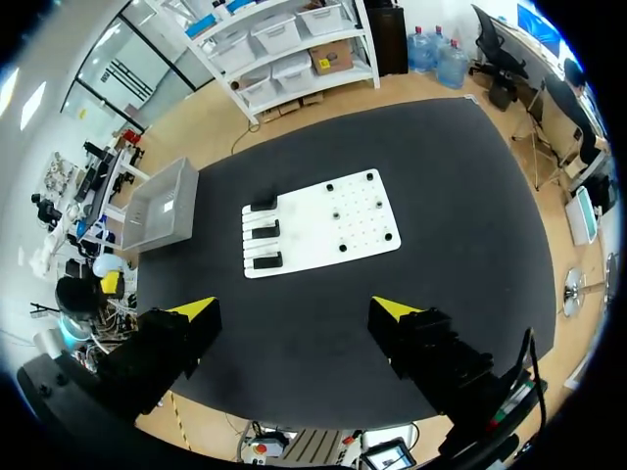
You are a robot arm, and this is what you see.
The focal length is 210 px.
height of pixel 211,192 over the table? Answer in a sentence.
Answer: It's 0.000 metres up.
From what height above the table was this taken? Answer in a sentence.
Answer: It's 0.353 metres up.
